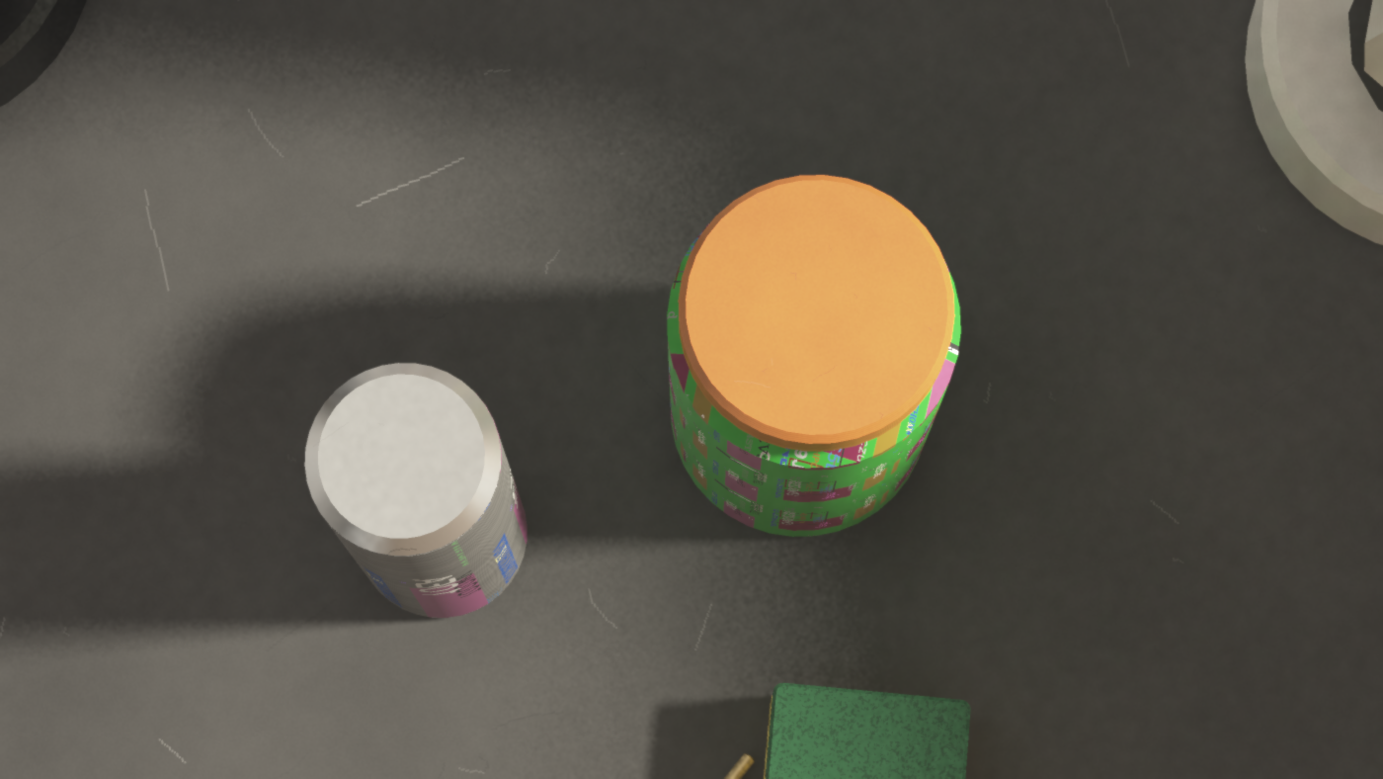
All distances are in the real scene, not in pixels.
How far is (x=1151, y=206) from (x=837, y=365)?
0.20 meters

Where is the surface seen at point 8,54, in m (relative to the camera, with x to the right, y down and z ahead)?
(-0.214, -0.105, 0.922)

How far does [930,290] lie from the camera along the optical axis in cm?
79.1

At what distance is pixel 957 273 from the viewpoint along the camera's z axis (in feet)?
3.08

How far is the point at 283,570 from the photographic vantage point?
0.92 meters

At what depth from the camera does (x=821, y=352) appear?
2.584 feet

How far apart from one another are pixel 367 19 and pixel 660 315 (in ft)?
0.45

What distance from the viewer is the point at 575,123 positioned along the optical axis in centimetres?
95.0

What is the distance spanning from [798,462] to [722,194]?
168 millimetres

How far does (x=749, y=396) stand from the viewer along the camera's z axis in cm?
78.5

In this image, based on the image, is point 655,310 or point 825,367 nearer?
point 825,367

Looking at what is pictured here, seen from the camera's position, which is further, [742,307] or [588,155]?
[588,155]

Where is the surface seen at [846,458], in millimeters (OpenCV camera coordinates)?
(42, 19, 800)

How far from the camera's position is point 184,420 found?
3.051 feet

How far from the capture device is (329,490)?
31.07 inches

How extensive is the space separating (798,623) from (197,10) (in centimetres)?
27.9
